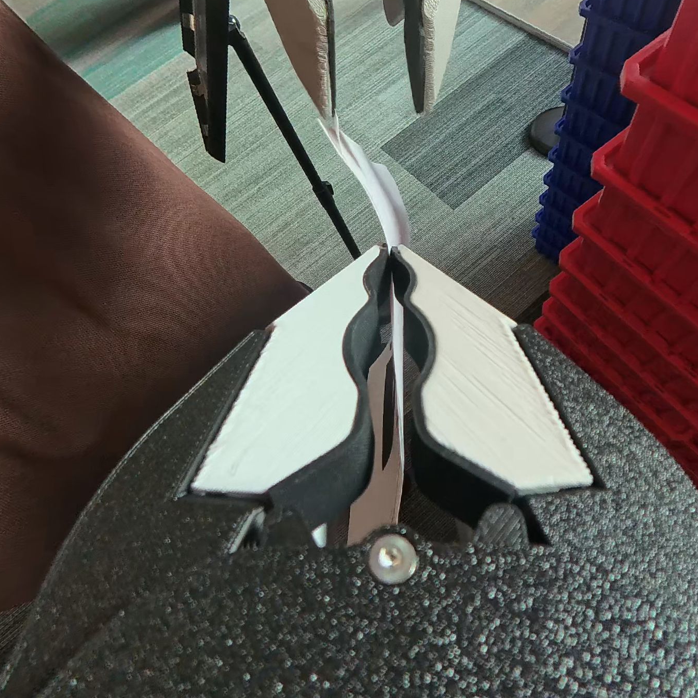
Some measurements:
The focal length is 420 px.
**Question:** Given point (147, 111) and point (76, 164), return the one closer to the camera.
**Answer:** Point (76, 164).

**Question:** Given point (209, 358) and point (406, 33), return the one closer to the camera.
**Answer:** Point (406, 33).

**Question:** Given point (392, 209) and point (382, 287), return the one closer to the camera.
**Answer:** Point (382, 287).

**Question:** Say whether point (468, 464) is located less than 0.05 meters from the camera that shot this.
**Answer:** Nope.

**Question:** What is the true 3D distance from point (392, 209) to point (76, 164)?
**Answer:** Approx. 0.219 meters.

